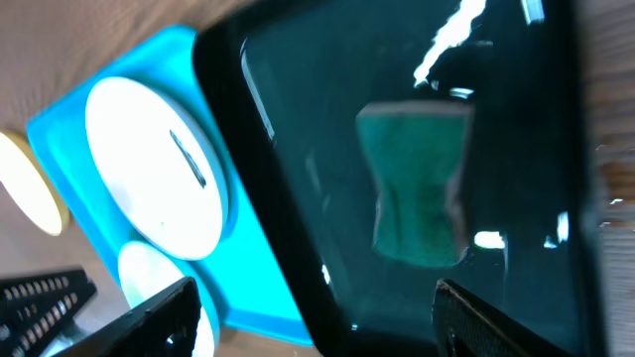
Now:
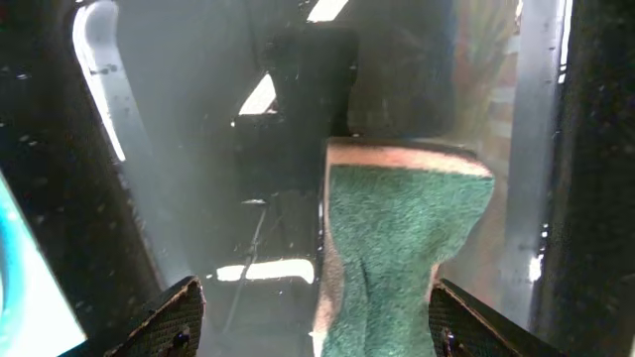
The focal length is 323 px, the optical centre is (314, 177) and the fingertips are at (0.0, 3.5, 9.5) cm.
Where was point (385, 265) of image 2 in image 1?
[400, 180]
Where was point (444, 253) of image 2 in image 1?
[439, 173]
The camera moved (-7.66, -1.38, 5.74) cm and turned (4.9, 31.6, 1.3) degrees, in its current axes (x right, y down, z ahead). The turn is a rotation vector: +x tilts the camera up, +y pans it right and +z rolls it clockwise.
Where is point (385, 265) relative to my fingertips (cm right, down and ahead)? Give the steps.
Same point in image 1: (400, 180)
Lens distortion: small
Corrected for the turn = (400, 180) rotated by (-4.9, -31.6, -1.3) degrees = (217, 209)
Disparity in x = 217 - 385 = -168 px
Pixels from centre = 217 - 314 = -97 px
Depth = (focal length * move right - pixels from centre * move ahead) / disparity = (323 * (-7.66) - (-97) * 5.74) / (-168) = (-2474.18 - (-556.78)) / (-168) = -1917.4 / (-168) = 11.4 cm
Right of the camera = (x - centre x) * depth / focal length = (385 - 314) * 11.4 / 323 = 2.5 cm
Down from the camera = (y - centre y) * depth / focal length = (265 - 177) * 11.4 / 323 = 3.1 cm
From the fingertips = (right, down, depth) - fingertips = (2.5, 3.1, 11.4) - (0.0, 3.5, 9.5) = (2.5, -0.4, 1.9) cm
If I closed now, would that point be between the fingertips? no
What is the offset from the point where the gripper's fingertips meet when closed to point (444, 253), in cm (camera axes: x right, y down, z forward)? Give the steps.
Same point in image 1: (439, 173)
Lens distortion: small
Corrected for the turn = (439, 173) rotated by (-4.9, -31.6, -1.3) degrees = (255, 200)
Disparity in x = 255 - 444 = -189 px
Pixels from centre = 255 - 314 = -59 px
Depth = (focal length * move right - pixels from centre * move ahead) / disparity = (323 * (-7.66) - (-59) * 5.74) / (-189) = (-2474.18 - (-338.66)) / (-189) = -2135.52 / (-189) = 11.3 cm
Right of the camera = (x - centre x) * depth / focal length = (444 - 314) * 11.3 / 323 = 4.5 cm
Down from the camera = (y - centre y) * depth / focal length = (253 - 177) * 11.3 / 323 = 2.7 cm
From the fingertips = (right, down, depth) - fingertips = (4.5, 2.7, 11.3) - (0.0, 3.5, 9.5) = (4.5, -0.8, 1.8) cm
If I closed now, would that point be between the fingertips? no
